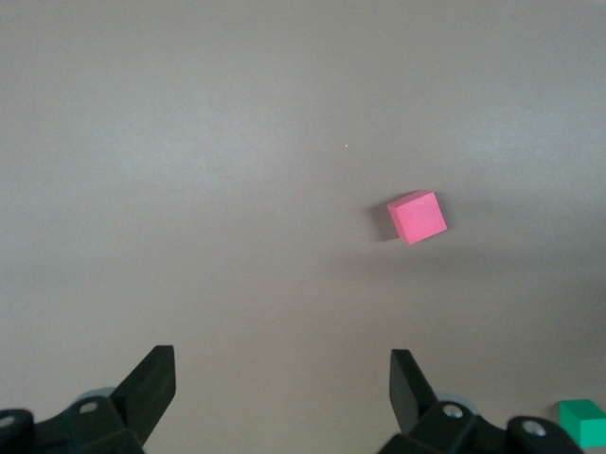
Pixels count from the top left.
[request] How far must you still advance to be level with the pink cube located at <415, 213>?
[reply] Approximately 37.1 cm.
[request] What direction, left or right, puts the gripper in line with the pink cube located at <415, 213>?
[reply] Right, judging by the image.
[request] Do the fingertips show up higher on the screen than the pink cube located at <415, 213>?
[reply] No.
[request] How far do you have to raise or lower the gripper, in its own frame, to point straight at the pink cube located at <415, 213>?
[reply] Move the gripper 5.6 cm up.
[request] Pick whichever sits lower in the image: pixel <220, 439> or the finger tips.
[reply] Pixel <220, 439> is lower in the image.
